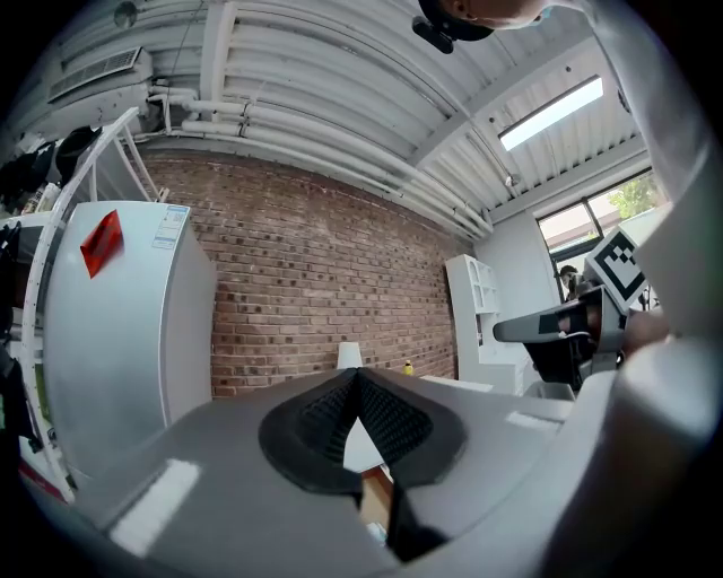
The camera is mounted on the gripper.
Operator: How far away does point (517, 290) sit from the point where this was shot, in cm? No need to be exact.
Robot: 225 centimeters
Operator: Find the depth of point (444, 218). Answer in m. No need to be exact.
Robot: 2.22 meters
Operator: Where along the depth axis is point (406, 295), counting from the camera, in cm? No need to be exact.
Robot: 156 centimeters
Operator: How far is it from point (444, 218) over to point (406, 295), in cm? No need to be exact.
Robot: 148 centimeters
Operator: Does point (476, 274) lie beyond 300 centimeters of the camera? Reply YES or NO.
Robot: NO
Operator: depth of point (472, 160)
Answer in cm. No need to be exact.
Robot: 169 centimeters
